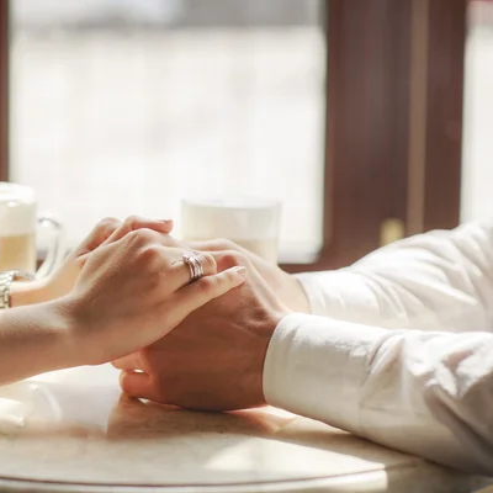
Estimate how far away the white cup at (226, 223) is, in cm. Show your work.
Opposite edges: (180, 223), (279, 232)
True span ≈ 8.4 cm
Span in the image = sqrt((279 - 180)^2 + (232 - 223)^2) = 99 px
Focal length ≈ 2020 px
Distance from the camera = focal length * true span / span in the image = 2020 * 8.4 / 99 = 171.4 cm
